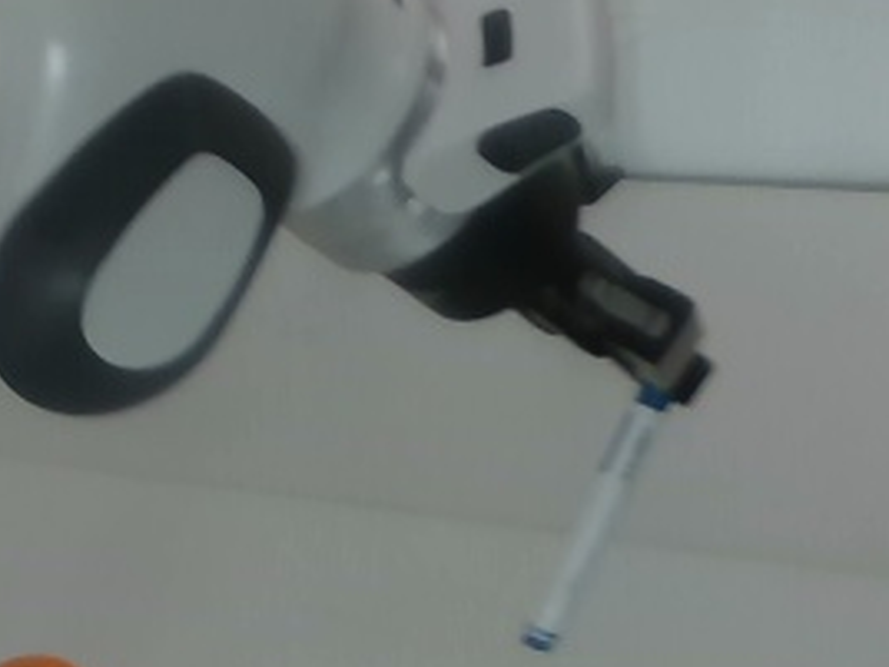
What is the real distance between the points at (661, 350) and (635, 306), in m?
0.018
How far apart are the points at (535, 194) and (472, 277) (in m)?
0.035
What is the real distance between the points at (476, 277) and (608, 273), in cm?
5.4
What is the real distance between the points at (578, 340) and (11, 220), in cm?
25.6
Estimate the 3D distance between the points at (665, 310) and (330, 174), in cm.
14.7
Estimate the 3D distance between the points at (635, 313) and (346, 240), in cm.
11.7
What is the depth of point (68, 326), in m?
0.599
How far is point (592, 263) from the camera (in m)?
0.723
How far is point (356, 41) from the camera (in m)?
0.625
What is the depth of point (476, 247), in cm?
69.2
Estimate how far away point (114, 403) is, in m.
0.631
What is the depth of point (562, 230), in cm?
71.0
